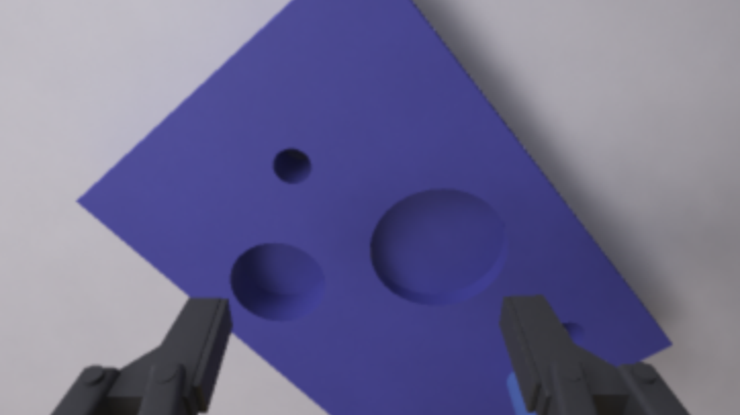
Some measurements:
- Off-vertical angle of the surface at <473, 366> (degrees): 90 degrees
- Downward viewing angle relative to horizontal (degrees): 62 degrees
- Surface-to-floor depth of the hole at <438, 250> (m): 0.007 metres
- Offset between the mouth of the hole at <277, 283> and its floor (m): 0.017 metres
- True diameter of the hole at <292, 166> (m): 0.013 metres
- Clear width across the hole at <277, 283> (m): 0.037 metres
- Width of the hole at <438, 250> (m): 0.051 metres
